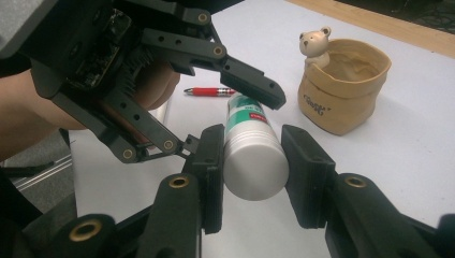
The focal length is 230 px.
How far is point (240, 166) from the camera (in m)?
0.080
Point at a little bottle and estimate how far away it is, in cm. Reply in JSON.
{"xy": [257, 167], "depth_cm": 7.9}
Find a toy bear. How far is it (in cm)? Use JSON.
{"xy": [313, 39], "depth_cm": 22.1}
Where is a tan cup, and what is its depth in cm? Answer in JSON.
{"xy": [340, 87], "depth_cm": 21.6}
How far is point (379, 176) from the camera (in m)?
0.226
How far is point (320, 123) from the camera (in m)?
0.264
